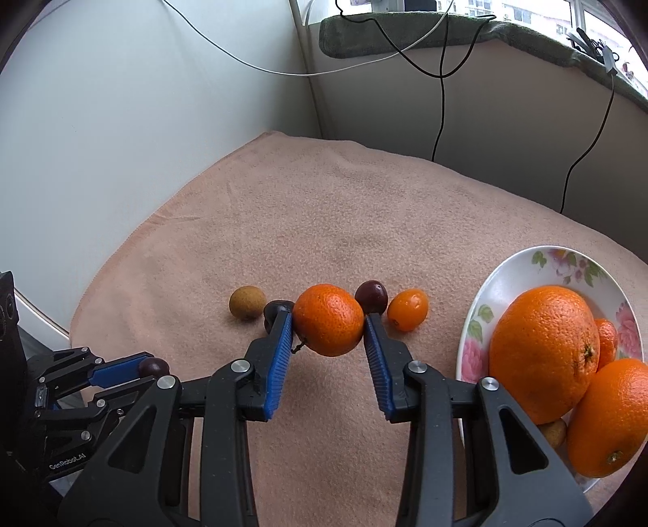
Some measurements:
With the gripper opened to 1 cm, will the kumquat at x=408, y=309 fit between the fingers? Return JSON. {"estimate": false}
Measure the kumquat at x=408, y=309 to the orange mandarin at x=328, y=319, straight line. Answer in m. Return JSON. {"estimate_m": 0.06}
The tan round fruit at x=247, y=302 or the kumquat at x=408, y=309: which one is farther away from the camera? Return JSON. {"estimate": "tan round fruit"}
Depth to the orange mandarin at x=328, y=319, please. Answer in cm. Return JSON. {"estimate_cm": 11}
